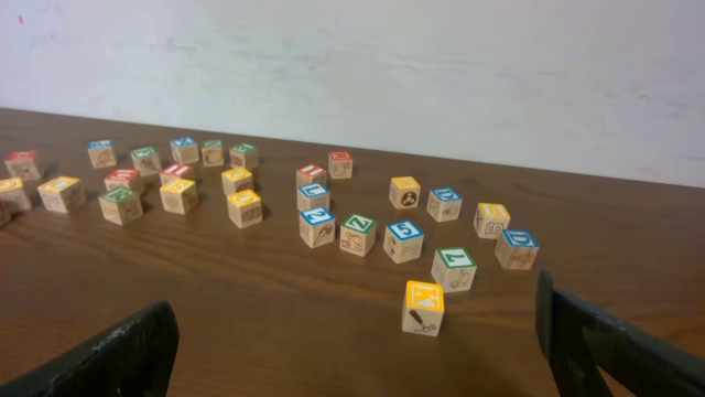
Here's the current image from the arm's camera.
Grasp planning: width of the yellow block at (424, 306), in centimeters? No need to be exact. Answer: 3 cm
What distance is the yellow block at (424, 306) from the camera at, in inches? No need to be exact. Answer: 11 in
